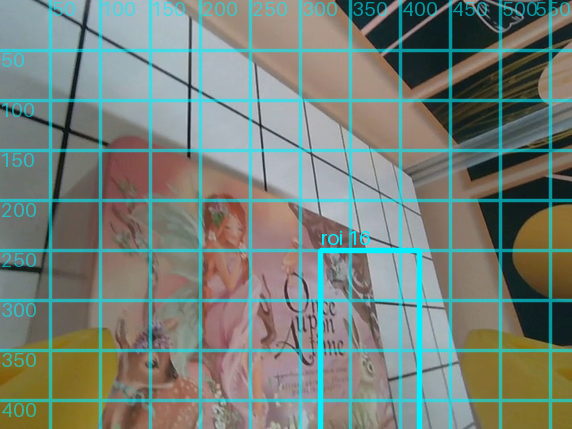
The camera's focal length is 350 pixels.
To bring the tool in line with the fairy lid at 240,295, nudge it left.
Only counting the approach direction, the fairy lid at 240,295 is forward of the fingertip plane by 9 cm.
